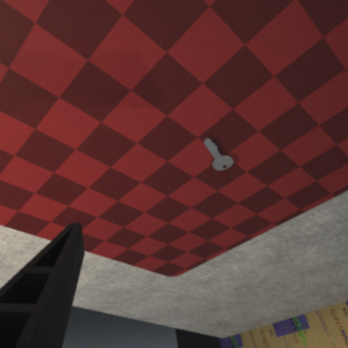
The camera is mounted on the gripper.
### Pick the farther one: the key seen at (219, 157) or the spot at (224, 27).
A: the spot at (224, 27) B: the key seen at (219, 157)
B

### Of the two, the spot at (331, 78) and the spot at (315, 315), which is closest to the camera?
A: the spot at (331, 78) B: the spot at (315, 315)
A

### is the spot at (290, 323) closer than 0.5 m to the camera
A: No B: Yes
A

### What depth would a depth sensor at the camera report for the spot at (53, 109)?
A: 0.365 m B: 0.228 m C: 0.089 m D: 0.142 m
B

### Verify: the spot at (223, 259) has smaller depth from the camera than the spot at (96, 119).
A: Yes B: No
B

